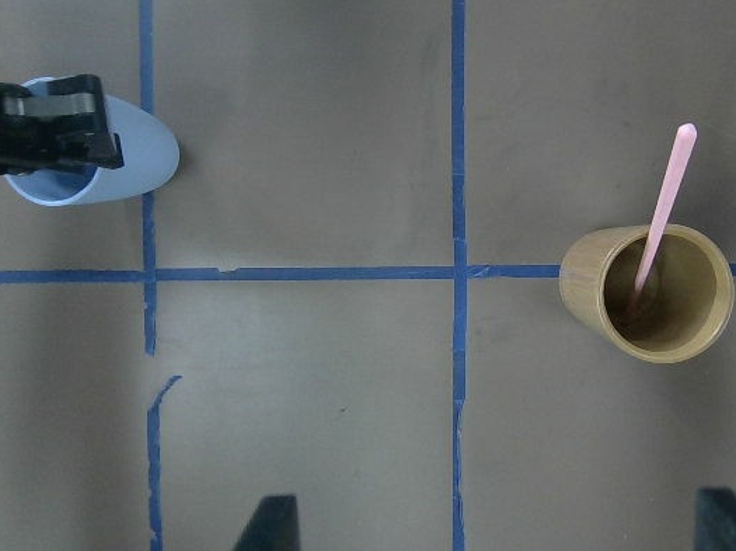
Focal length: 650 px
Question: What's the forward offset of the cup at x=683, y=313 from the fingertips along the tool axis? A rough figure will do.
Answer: 11 inches from the fingertips.

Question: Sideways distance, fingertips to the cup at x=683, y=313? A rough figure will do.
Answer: About 6 inches to the right, I think.

